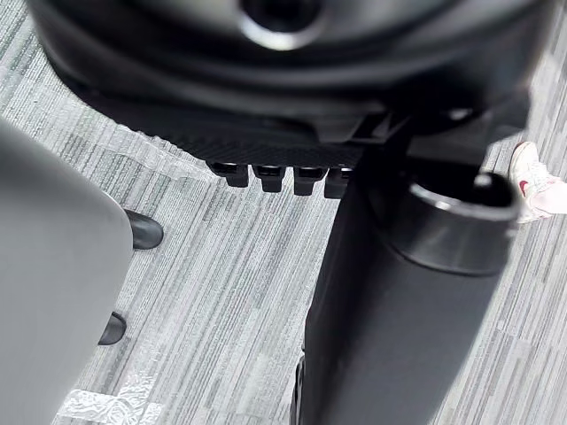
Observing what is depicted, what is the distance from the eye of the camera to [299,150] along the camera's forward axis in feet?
0.201

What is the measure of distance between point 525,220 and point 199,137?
50.25 inches

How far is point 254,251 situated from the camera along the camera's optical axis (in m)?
0.614

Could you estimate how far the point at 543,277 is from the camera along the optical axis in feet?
3.439

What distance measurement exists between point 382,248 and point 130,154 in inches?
22.01

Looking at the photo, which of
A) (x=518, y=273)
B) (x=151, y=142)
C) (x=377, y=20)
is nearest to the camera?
(x=377, y=20)

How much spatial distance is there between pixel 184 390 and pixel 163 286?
0.241 metres

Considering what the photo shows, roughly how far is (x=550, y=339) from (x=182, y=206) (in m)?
1.518

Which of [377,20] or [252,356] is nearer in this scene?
[377,20]

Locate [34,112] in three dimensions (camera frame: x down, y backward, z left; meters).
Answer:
(-0.194, -0.435, 0.439)

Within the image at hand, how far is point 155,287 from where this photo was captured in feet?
1.786

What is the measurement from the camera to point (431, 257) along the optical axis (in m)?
0.041

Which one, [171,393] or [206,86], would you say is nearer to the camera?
[206,86]

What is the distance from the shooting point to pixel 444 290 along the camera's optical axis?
1.71 inches

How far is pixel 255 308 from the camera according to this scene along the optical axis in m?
0.626

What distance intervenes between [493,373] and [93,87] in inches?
52.36

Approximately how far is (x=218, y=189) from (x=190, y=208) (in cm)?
7.0

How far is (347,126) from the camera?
5.0 centimetres

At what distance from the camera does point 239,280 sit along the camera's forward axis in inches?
23.89

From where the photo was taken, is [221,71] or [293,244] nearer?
[221,71]

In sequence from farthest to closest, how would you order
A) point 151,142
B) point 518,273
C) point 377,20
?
point 518,273 > point 151,142 > point 377,20

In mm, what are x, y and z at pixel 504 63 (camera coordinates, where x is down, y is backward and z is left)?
(-25, -40, -33)

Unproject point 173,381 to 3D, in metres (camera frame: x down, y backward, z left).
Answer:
(0.332, -0.570, 0.262)
